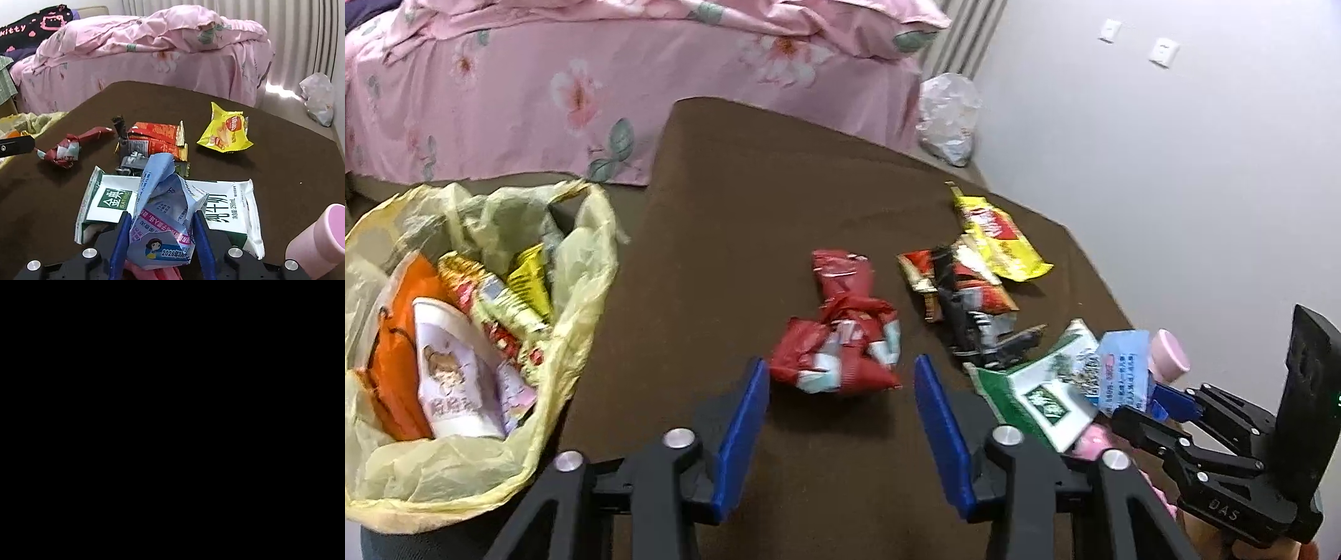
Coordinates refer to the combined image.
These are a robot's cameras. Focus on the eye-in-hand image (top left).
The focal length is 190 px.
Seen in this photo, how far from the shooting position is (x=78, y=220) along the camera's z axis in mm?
133

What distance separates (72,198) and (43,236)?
0.055 meters

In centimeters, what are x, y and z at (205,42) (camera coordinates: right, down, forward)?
(7.8, -22.9, 40.3)

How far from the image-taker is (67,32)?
605mm

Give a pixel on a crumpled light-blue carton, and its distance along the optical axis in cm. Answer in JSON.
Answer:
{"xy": [161, 218], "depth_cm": 10.1}

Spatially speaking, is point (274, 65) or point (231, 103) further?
point (274, 65)

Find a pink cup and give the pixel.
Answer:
(329,239)

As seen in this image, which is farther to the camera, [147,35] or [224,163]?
[147,35]

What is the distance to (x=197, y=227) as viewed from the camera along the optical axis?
96mm

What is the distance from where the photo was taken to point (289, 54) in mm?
1646

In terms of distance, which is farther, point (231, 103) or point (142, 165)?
point (231, 103)

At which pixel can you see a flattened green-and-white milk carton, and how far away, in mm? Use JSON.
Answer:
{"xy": [226, 205], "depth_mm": 154}

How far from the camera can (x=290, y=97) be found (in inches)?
70.13

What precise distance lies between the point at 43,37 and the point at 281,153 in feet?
7.203

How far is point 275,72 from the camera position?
6.045 feet

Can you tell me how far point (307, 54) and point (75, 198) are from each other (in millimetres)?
2270

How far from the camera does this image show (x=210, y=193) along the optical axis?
0.535ft

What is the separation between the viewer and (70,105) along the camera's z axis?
0.896 m

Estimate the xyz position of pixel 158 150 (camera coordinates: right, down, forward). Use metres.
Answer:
(-0.016, 0.012, 0.221)

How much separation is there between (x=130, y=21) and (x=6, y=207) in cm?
82.6
